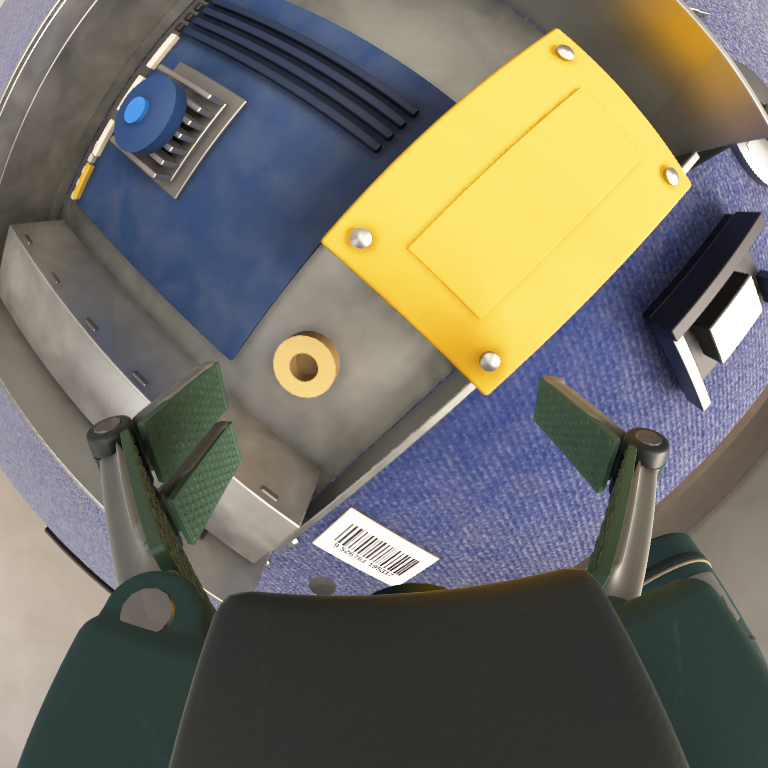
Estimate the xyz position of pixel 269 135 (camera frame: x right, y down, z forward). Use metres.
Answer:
(-0.095, -0.205, 0.226)

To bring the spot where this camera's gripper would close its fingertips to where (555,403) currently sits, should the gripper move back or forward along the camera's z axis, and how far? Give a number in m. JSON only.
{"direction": "back", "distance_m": 0.020}

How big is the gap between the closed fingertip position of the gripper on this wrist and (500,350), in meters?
0.082

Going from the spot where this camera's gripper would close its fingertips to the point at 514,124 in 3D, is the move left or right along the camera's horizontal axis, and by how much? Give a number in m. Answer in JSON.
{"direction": "right", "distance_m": 0.074}

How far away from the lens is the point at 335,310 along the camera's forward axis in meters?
0.288

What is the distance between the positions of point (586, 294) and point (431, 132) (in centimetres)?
13.2

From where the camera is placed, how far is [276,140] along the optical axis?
22.8 cm

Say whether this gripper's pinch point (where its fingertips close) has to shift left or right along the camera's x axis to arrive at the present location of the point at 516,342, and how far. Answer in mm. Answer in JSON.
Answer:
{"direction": "right", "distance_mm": 80}

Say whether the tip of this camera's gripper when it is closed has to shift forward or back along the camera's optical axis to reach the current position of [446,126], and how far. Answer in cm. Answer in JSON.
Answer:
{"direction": "back", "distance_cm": 2.0}

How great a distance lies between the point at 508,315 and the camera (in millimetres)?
193

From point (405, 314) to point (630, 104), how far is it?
0.697ft

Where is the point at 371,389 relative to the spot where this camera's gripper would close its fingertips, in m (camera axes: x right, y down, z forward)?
(-0.011, -0.007, 0.137)

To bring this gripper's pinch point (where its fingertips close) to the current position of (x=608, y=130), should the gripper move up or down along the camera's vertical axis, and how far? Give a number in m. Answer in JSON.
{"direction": "up", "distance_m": 0.166}

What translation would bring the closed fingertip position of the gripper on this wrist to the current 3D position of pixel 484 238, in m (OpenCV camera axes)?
(0.056, -0.093, 0.001)

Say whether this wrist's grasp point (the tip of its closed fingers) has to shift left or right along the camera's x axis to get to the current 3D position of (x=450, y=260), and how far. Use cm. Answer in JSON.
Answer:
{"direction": "right", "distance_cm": 3.7}

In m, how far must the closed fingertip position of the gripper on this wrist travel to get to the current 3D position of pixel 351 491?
0.154

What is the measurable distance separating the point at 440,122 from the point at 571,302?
0.131 m

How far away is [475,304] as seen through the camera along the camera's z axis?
191 millimetres

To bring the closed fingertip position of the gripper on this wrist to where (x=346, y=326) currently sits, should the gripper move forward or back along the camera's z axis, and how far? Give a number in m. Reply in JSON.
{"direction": "forward", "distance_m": 0.117}

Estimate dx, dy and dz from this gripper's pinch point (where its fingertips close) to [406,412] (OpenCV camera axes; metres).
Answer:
(0.021, 0.014, 0.142)
